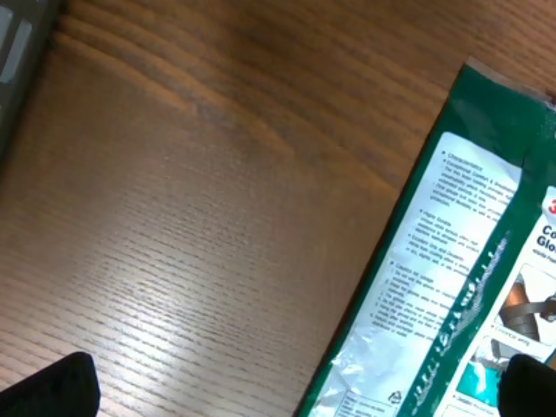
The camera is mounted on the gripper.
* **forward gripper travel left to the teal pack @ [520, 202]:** 16.3 centimetres
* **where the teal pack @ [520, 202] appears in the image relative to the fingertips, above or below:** Above
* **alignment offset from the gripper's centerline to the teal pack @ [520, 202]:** Right: 12.9 centimetres / down: 3.1 centimetres
